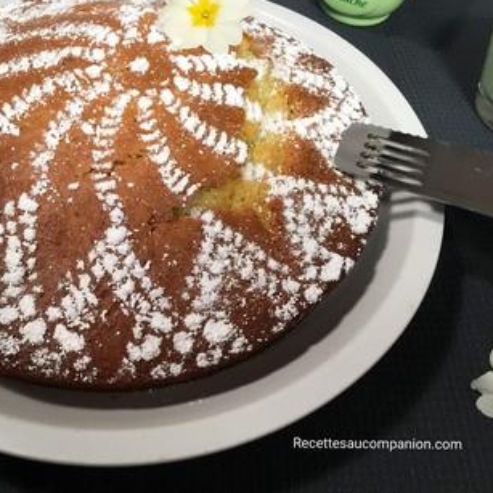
From where the picture was taken, the round cake seen at (101, 191) is about 46.2 centimetres away.
